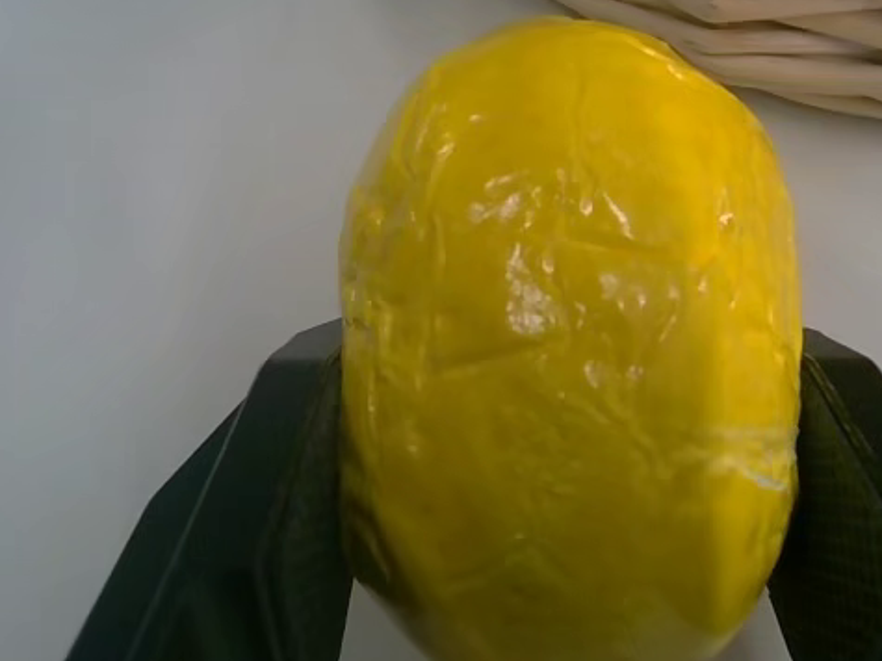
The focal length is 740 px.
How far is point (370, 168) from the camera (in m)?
0.07
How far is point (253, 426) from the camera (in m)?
0.07
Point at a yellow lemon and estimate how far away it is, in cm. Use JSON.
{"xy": [569, 279], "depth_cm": 6.2}
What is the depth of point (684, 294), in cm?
6.2
